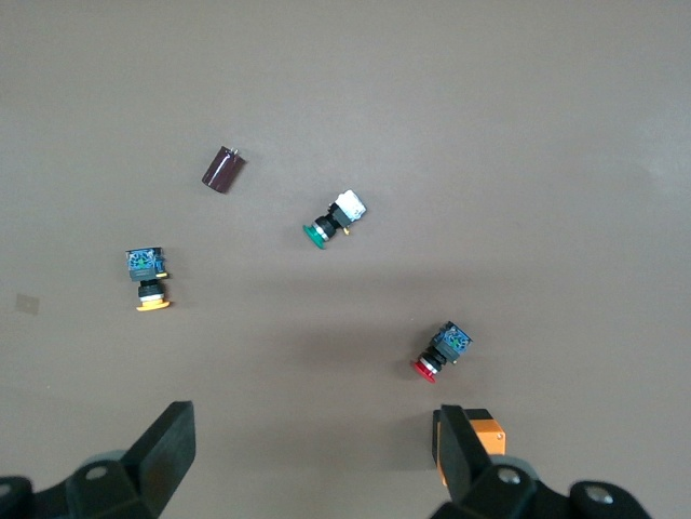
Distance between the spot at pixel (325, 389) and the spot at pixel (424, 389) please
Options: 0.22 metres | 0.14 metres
0.14 metres
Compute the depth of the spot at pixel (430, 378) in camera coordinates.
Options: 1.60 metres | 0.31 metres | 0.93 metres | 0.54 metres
0.54 metres
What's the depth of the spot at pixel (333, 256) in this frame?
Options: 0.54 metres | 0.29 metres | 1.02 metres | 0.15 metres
0.54 metres
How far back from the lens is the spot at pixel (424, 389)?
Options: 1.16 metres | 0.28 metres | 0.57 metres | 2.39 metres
0.57 metres
